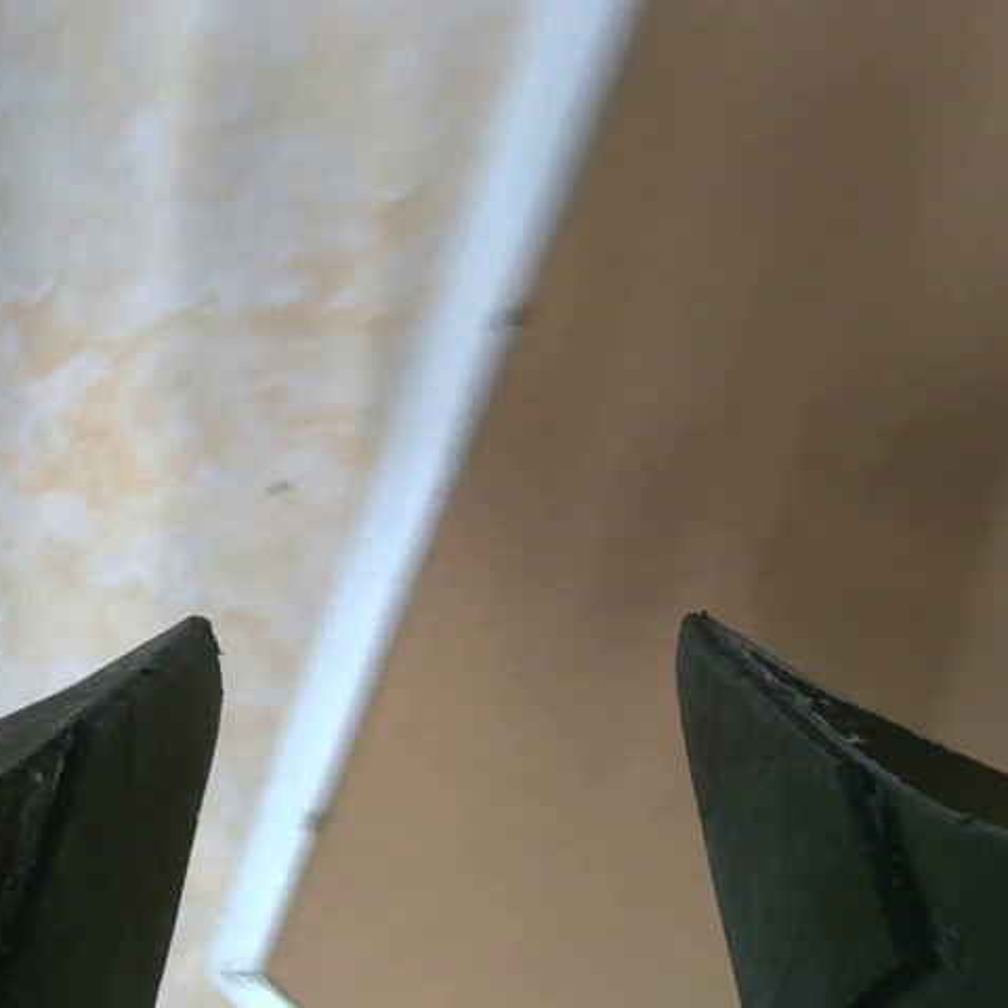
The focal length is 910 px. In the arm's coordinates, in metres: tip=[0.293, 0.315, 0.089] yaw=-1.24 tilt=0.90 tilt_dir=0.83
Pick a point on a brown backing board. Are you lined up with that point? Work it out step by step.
Brown backing board: at (927, 414)
Where the gripper would land if lowered vertically: (616, 570)
Offset right in the image ≈ 0.064 m
Offset up in the image ≈ 0.037 m
Image right, in the arm's axes = (cos(yaw), sin(yaw)) = (cos(-1.24), sin(-1.24)) = (0.325, -0.946)
Image up, in the arm's axes = (-sin(yaw), cos(yaw)) = (0.946, 0.325)
Move = offset right × image right + offset up × image up = 0.064 × (0.325, -0.946) + 0.037 × (0.946, 0.325) = (0.056, -0.049) m
New position = tip + move = (0.293, 0.315) + (0.056, -0.049) = (0.349, 0.266) m
Distance to move = √(0.056² + (-0.049)²) = 0.074 m
Lined up (within 0.02 m)? 0.074 ≥ 0.02, so no
